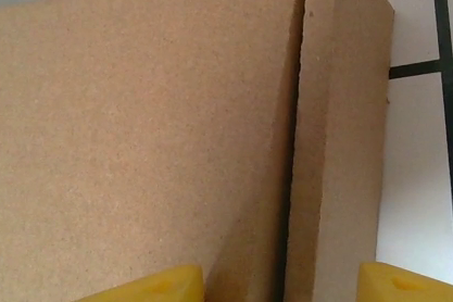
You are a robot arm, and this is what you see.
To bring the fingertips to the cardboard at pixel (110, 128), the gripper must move fifty millimetres left, sixteen millimetres up and forty-four millimetres forward.
